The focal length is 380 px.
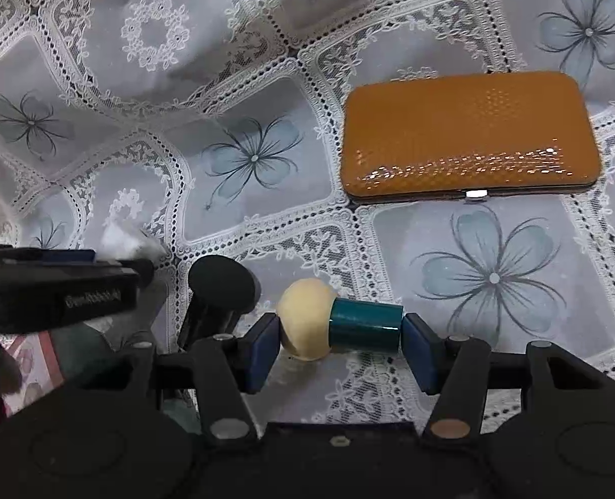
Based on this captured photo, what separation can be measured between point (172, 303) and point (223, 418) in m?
0.182

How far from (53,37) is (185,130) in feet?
0.390

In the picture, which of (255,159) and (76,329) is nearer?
(76,329)

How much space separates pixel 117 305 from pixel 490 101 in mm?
218

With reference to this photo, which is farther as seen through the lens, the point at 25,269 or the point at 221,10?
the point at 221,10

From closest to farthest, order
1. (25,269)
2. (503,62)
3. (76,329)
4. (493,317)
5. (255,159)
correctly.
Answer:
(25,269)
(493,317)
(503,62)
(76,329)
(255,159)

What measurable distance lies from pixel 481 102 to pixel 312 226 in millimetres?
124

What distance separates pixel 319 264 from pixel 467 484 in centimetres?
16.7

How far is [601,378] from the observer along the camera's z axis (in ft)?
0.214

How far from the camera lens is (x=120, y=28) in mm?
172

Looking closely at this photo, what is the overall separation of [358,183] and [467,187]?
0.060 metres

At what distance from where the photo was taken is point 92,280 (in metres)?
0.128

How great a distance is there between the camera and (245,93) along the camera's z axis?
0.223 meters

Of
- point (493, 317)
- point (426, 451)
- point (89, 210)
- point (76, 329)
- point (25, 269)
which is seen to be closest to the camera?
point (426, 451)

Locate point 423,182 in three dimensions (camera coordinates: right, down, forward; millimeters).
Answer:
(62, -36, 194)

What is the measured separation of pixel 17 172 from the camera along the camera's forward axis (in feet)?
0.857

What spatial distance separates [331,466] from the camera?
2.16 inches

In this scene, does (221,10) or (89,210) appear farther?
(89,210)

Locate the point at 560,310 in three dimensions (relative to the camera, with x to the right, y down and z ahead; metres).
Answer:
(0.121, 0.031, 0.151)

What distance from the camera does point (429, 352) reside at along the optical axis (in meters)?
0.106

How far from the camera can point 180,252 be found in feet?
0.814

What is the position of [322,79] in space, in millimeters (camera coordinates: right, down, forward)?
(8, -110, 227)

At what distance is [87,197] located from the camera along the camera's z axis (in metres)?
0.307
